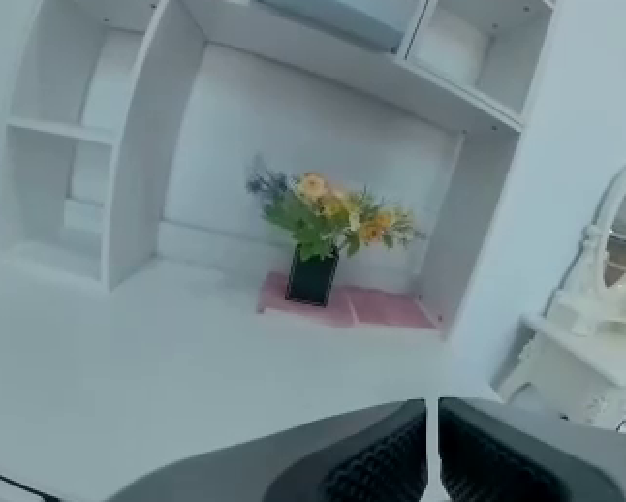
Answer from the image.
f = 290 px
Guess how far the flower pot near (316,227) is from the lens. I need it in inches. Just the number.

20.1

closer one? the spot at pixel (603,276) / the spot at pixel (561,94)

spot at pixel (561,94)

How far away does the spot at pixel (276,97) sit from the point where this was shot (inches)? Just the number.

26.3

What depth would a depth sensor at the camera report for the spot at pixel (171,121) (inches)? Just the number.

24.2

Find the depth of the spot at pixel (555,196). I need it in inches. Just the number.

30.3

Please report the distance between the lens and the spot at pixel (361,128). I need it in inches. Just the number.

27.2

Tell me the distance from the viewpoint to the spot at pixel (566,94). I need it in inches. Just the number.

26.0

